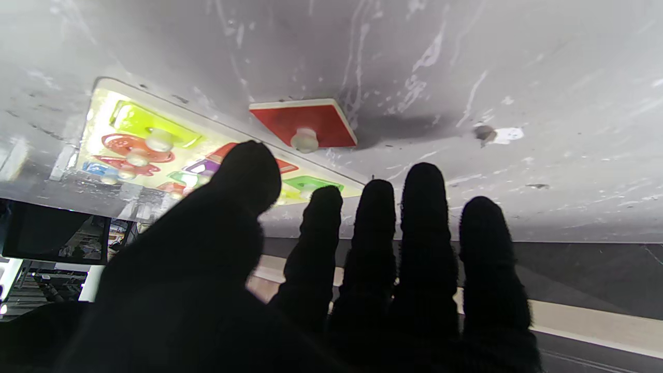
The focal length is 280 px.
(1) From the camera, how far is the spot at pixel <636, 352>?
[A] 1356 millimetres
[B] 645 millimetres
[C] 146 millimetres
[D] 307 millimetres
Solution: D
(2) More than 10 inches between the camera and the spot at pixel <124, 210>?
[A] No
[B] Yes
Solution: B
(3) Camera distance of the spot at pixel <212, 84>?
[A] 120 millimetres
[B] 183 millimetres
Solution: A
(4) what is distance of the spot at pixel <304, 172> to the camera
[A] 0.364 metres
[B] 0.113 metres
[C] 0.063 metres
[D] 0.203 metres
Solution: D
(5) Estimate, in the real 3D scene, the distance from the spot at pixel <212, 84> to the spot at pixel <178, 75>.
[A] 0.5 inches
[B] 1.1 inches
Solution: A
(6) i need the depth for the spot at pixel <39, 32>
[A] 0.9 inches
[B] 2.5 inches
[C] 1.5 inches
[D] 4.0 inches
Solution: D
